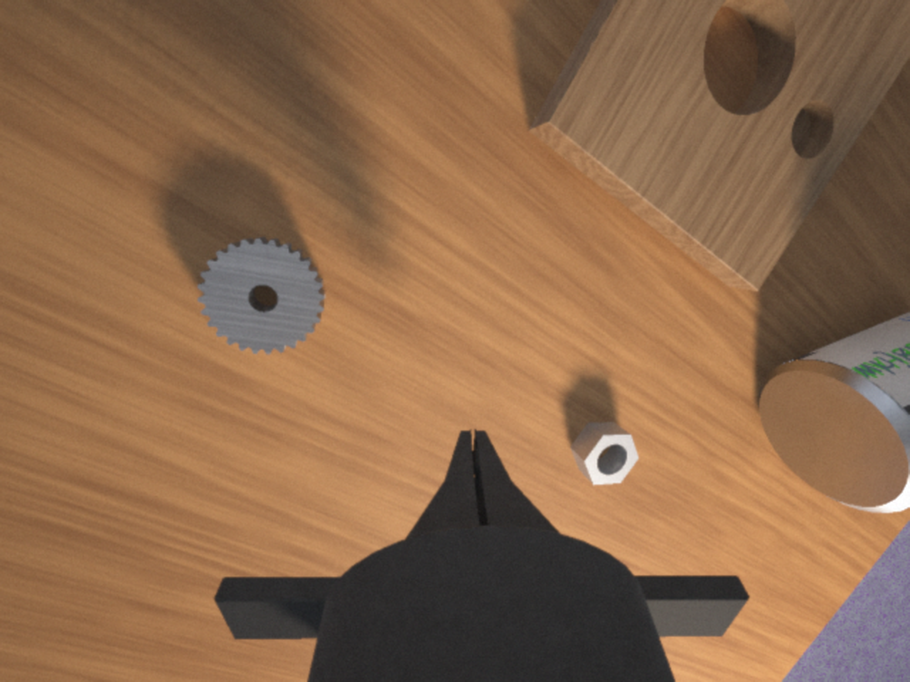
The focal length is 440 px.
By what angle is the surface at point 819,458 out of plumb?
0°
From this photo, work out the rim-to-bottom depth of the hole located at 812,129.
1.0 centimetres
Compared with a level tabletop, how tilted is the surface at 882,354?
81°
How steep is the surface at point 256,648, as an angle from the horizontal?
0°
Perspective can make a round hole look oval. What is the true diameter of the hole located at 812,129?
2.3 centimetres
